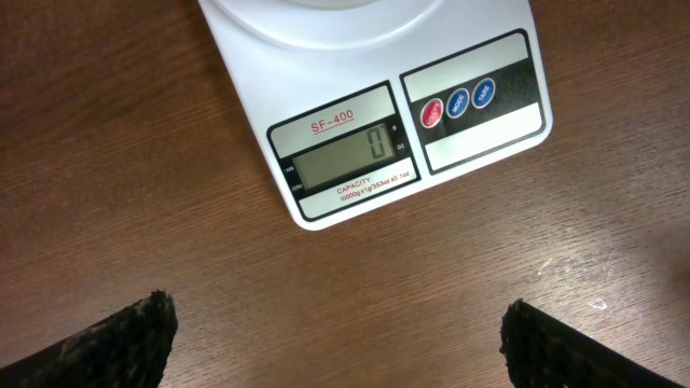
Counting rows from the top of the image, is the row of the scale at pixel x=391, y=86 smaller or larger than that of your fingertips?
Smaller.

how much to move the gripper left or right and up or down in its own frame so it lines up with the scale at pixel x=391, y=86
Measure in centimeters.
2.4 centimetres right / 4.3 centimetres up.

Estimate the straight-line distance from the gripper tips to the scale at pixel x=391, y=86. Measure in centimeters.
~12.4 centimetres.

